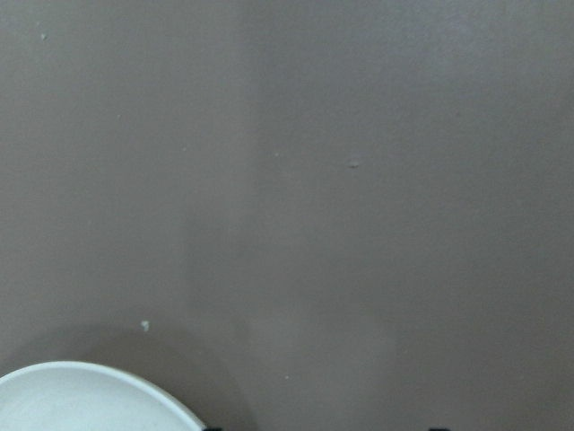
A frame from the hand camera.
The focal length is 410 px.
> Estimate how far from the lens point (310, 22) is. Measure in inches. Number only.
8.4
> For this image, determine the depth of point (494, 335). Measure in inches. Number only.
7.6
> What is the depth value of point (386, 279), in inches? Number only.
8.0
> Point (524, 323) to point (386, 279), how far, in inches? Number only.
2.5
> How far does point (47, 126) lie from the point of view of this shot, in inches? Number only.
9.8
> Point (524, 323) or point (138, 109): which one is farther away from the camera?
point (138, 109)
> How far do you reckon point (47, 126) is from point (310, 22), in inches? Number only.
6.5
